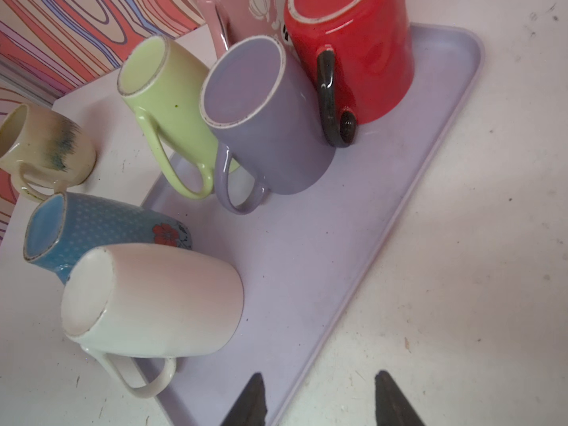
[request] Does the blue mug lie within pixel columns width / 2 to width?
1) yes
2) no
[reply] 2)
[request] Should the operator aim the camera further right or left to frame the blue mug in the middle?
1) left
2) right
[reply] 1)
